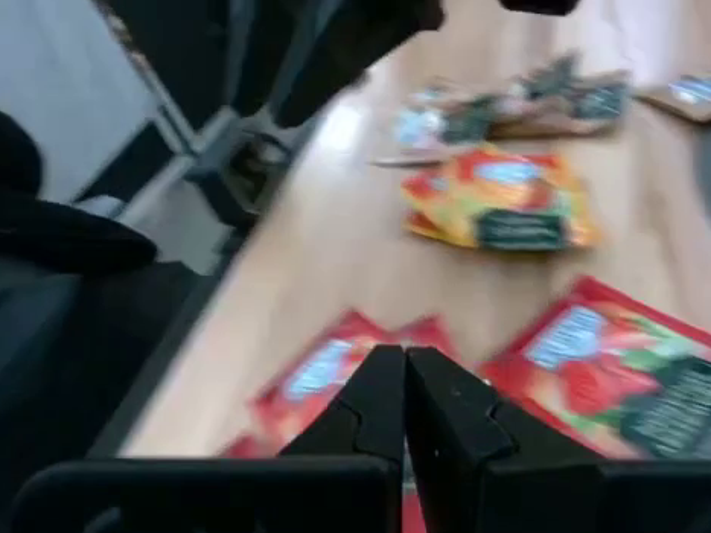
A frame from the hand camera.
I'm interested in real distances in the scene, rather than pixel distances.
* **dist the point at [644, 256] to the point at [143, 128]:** 2374 mm.
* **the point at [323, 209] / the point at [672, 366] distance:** 212 mm.
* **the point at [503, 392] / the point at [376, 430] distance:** 130 mm.
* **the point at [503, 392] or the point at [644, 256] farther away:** The point at [644, 256].
